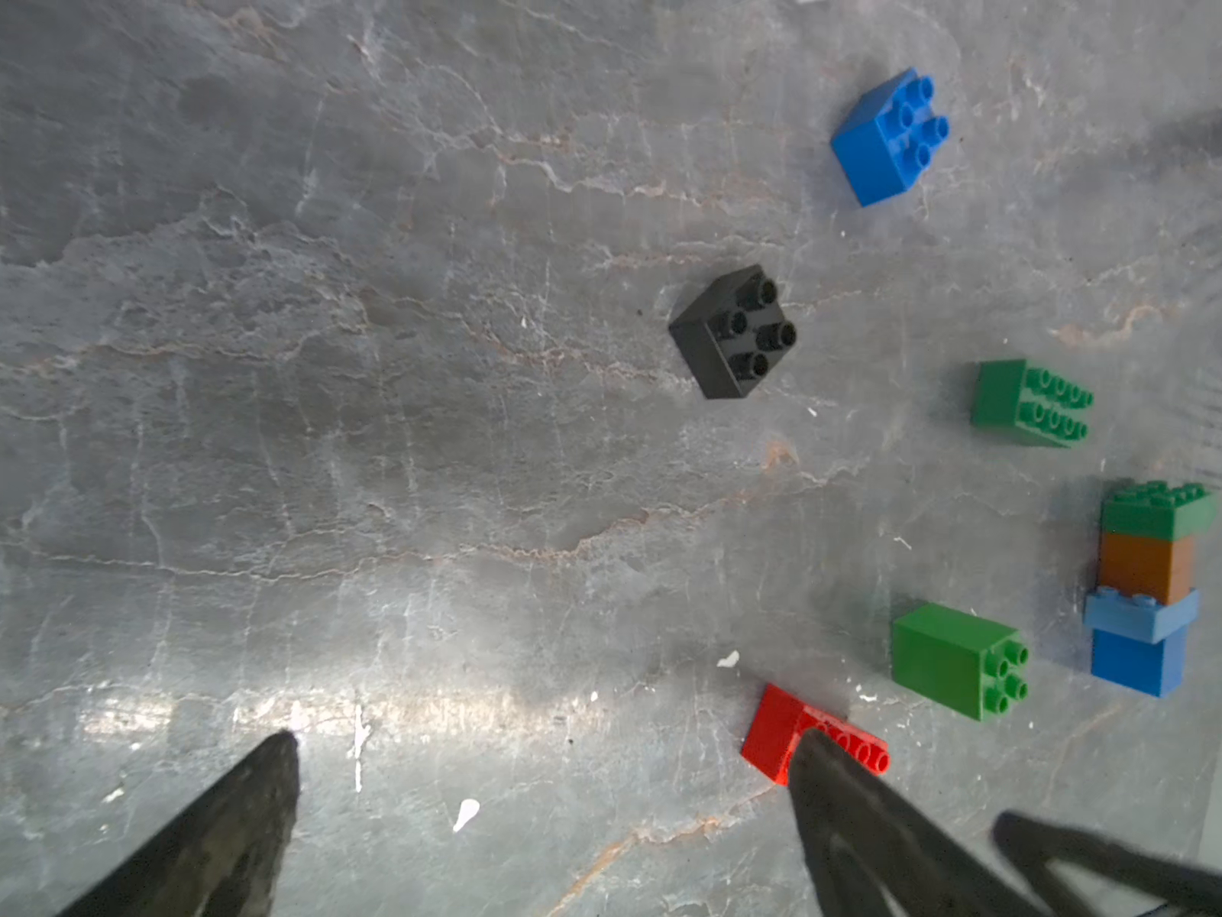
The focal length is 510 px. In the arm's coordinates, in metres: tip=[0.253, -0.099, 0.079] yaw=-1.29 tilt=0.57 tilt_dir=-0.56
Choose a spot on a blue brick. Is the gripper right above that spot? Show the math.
Blue brick: at (884, 144)
Where the gripper would land: (440, 614)
Offset right in the image ~ 0.172 m
Offset up in the image ~ 0.154 m
Image right, in the arm's axes = (cos(yaw), sin(yaw)) = (cos(-1.29), sin(-1.29)) = (0.277, -0.961)
Image up, in the arm's axes = (-sin(yaw), cos(yaw)) = (0.961, 0.277)
Move = offset right * image right + offset up * image up = 0.172 * (0.277, -0.961) + 0.154 * (0.961, 0.277) = (0.196, -0.123) m
Target = tip + move = (0.253, -0.099) + (0.196, -0.123) = (0.449, -0.222) m
Length of the move = sqrt(0.196**2 + (-0.123)**2) = 0.231 m
Lined up (within 0.02 m)? 0.231 >= 0.02, so no
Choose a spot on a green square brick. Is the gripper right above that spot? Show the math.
Green square brick: at (960, 657)
Where the gripper would land: (440, 614)
Offset right in the image ~ 0.226 m
Offset up in the image ~ -0.045 m
Image right, in the arm's axes = (cos(yaw), sin(yaw)) = (cos(-1.29), sin(-1.29)) = (0.277, -0.961)
Image up, in the arm's axes = (-sin(yaw), cos(yaw)) = (0.961, 0.277)
Move = offset right * image right + offset up * image up = 0.226 * (0.277, -0.961) + (-0.045) * (0.961, 0.277) = (0.019, -0.230) m
Target = tip + move = (0.253, -0.099) + (0.019, -0.230) = (0.272, -0.329) m
Length of the move = sqrt(0.019**2 + (-0.230)**2) = 0.231 m
Lined up (within 0.02 m)? 0.231 >= 0.02, so no
